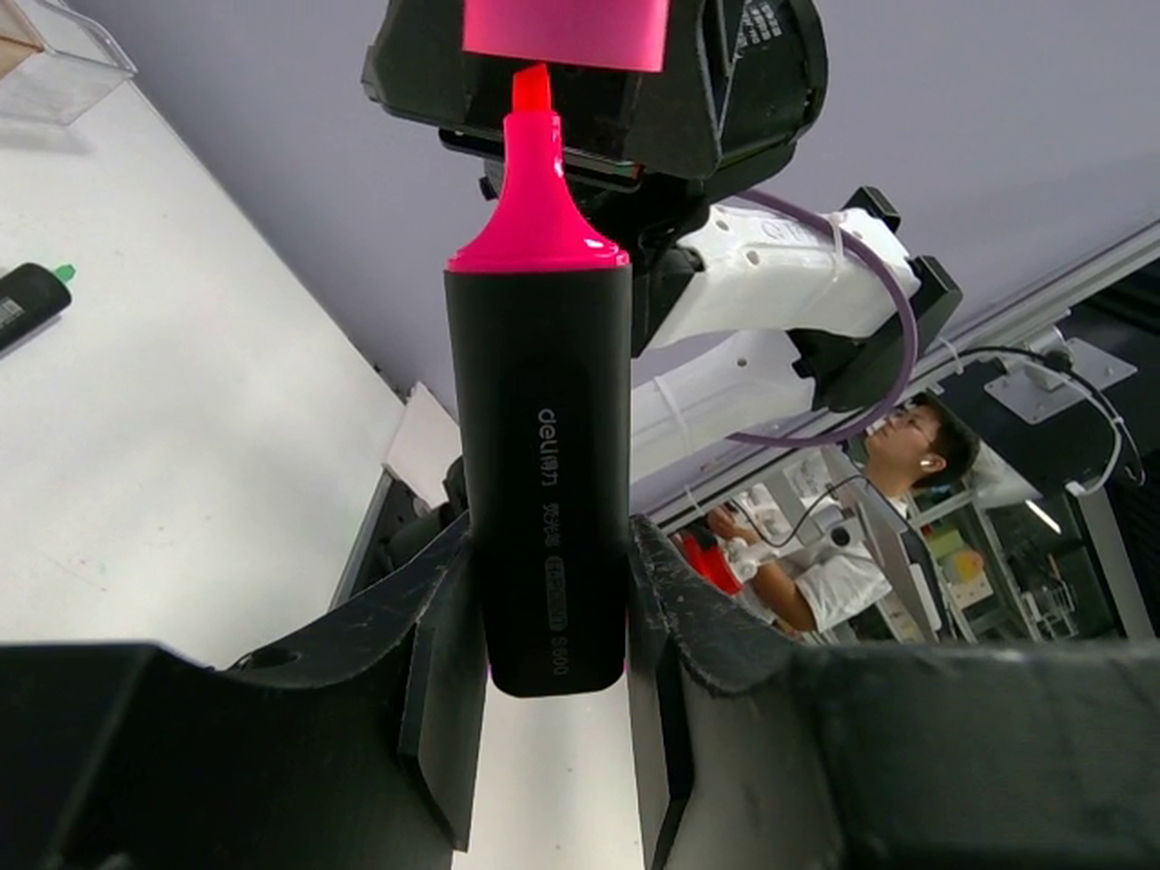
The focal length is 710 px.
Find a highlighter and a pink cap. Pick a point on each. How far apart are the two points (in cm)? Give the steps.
Highlighter: pixel (541, 289), depth ≈ 9.8 cm
Pink cap: pixel (618, 35), depth ≈ 8.7 cm
Offset across the image ≈ 3.1 cm
Depth offset = 9.8 - 8.7 = 1.1 cm
Distance = sqrt(offset across the image^2 + depth offset^2) = sqrt(3.1^2 + 1.1^2) = 3.3 cm
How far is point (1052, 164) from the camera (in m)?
0.69
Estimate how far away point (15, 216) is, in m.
0.40
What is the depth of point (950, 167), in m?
0.69
